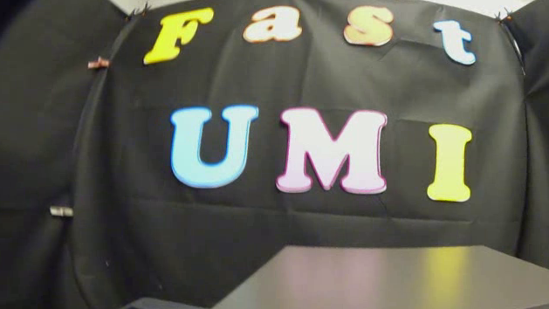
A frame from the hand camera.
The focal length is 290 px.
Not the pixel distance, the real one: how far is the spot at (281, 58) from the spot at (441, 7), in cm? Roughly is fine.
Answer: Just about 79 centimeters.
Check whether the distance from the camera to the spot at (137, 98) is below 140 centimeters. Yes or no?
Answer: Yes.
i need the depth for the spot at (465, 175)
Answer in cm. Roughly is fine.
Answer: About 83 centimeters from the camera.
